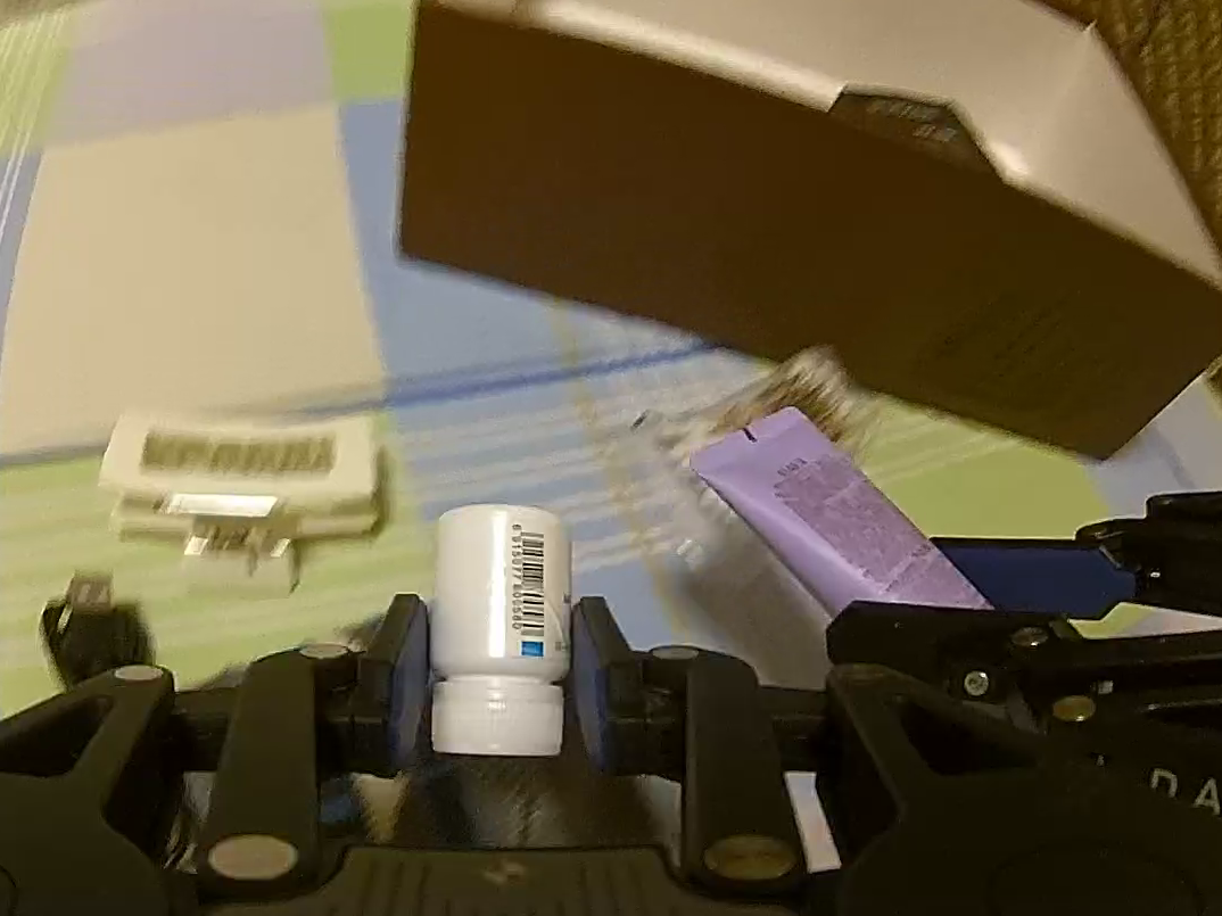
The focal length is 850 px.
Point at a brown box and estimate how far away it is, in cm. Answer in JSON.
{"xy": [706, 99], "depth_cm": 24.4}
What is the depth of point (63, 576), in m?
0.242
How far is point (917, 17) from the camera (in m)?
0.414
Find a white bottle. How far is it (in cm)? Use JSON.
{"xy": [503, 561], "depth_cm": 14.8}
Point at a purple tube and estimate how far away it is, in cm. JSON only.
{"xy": [782, 473], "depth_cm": 19.1}
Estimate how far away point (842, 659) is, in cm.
16.4
